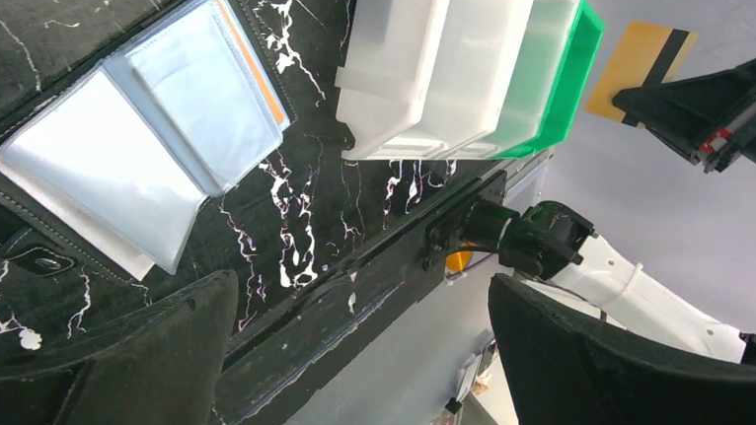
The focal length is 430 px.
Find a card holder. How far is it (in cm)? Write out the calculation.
Location: (143, 137)
Opposite edges: (83, 66), (193, 224)
Span in pixels = √((193 - 83)² + (224 - 66)²) = 193 px
Actual span ≈ 9.6 cm
Distance = focal length × actual span / span in pixels = 430 × 9.6 / 193 = 21.4 cm
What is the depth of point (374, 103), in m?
0.297
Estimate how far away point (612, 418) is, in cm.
7.5
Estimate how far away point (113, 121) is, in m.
0.205
